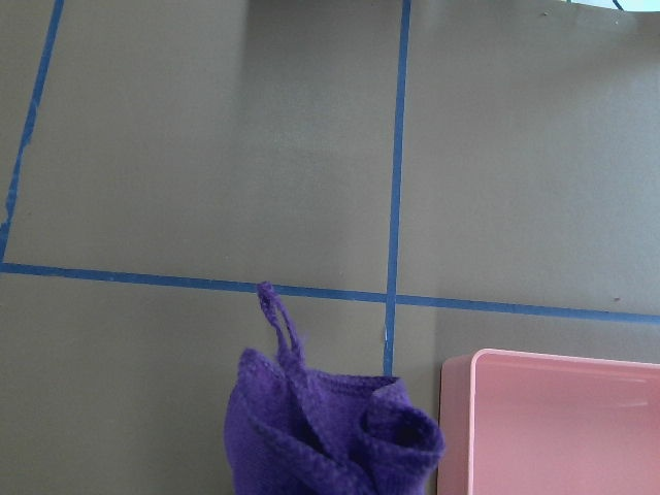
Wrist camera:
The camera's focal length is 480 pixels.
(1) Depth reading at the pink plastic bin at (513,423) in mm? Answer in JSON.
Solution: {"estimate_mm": 496}
